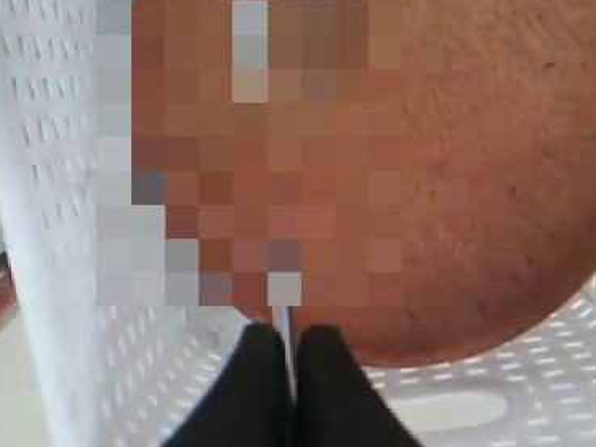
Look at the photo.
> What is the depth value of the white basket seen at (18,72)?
The camera is 7.0 inches from the white basket seen at (18,72).
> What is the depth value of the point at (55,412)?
The camera is 6.9 inches from the point at (55,412).
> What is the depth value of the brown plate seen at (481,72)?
The camera is 7.7 inches from the brown plate seen at (481,72).
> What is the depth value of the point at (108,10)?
The camera is 9.4 inches from the point at (108,10).
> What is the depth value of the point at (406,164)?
The camera is 8.3 inches from the point at (406,164).
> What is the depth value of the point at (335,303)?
The camera is 8.8 inches from the point at (335,303).
